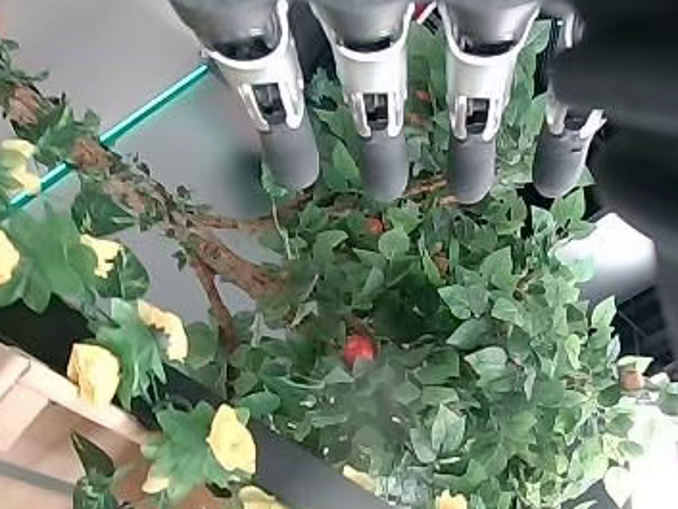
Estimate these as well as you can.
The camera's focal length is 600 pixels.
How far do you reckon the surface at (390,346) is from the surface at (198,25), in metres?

about 0.787 m

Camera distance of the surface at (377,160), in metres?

about 0.182 m

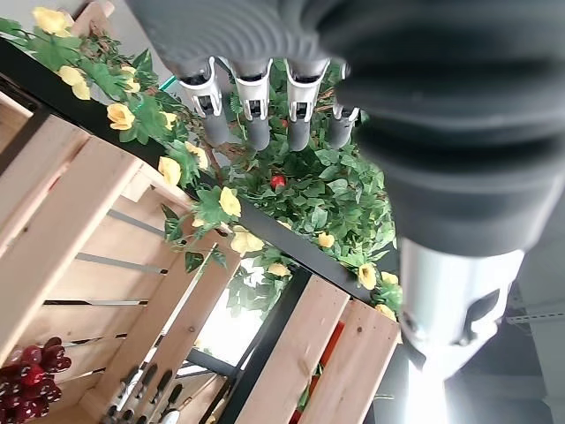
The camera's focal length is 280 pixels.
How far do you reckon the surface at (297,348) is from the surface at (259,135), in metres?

about 0.157 m

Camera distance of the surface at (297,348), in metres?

about 0.207 m

